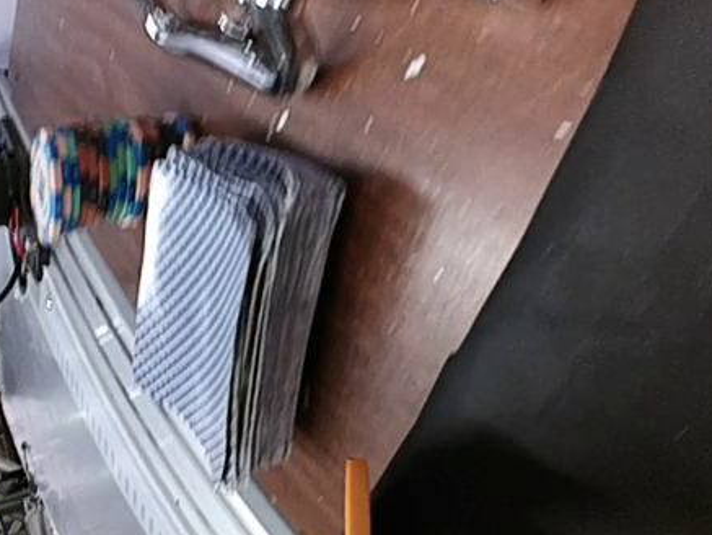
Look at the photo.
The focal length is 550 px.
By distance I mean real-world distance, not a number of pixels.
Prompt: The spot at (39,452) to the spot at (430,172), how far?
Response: 617 mm

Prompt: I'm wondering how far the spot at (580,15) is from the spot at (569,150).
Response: 29 mm

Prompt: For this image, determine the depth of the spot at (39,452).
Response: 546 mm

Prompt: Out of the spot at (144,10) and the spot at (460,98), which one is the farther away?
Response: the spot at (144,10)

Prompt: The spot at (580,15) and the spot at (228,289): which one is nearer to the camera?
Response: the spot at (580,15)

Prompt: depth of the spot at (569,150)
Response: 88 mm

